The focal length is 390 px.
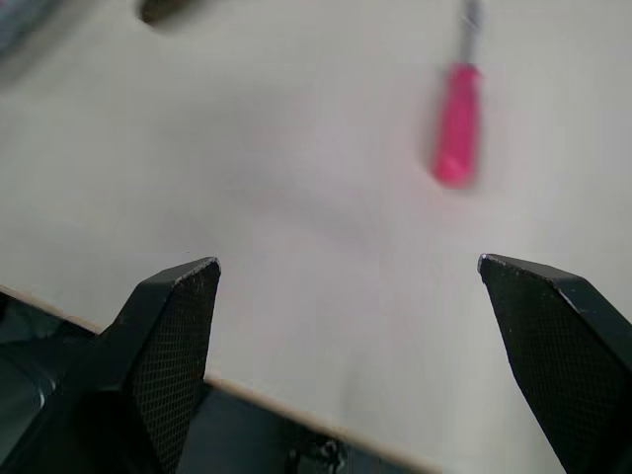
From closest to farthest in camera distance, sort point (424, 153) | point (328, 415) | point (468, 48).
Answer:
point (328, 415), point (424, 153), point (468, 48)

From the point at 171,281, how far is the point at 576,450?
78 mm

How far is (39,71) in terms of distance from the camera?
0.708 feet

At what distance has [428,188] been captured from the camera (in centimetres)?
21.1

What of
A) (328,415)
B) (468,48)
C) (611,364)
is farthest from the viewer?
(468,48)

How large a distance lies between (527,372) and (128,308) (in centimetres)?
8.0

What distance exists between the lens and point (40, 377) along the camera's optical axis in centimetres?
32.8

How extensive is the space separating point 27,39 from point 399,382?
0.270 metres

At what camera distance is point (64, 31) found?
229 millimetres

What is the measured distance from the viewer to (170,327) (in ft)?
0.226

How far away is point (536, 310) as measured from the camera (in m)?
0.077

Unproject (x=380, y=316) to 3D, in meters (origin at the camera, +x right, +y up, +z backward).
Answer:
(0.029, -0.036, -0.176)

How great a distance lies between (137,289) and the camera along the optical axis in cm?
7.1

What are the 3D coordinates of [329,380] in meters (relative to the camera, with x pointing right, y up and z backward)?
(0.005, -0.062, -0.167)

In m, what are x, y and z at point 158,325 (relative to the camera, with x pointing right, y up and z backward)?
(-0.027, -0.015, -0.064)

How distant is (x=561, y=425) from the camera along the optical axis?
0.069 metres

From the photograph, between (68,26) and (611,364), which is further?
(68,26)

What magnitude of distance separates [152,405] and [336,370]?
11.7 centimetres

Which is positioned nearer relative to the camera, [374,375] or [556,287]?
[556,287]

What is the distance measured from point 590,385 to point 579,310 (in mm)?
12

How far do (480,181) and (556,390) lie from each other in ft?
0.537

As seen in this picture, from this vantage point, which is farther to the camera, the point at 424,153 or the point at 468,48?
the point at 468,48

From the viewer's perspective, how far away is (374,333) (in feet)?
0.569
